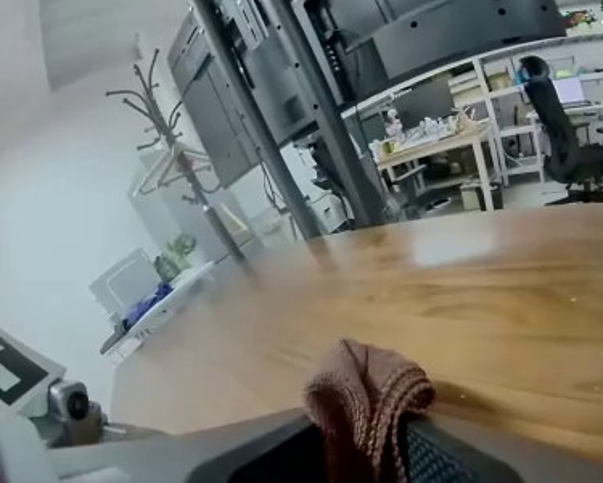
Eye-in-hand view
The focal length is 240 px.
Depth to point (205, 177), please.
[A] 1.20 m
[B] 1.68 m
A
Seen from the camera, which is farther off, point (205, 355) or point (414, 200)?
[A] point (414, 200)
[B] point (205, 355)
A
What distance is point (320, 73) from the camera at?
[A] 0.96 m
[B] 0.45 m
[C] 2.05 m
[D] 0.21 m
B
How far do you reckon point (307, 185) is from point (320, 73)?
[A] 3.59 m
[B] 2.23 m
B
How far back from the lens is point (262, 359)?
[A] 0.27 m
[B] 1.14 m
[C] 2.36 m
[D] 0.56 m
A
